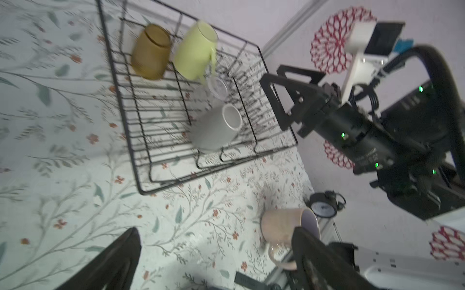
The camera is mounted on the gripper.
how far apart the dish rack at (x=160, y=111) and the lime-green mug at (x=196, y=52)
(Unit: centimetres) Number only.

14.4

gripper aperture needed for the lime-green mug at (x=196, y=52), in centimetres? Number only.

8.8

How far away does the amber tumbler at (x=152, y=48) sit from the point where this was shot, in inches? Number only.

11.4

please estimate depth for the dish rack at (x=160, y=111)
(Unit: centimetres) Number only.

35.9

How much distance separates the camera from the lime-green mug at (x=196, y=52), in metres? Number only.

0.359

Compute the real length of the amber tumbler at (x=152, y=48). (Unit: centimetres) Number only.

10.3

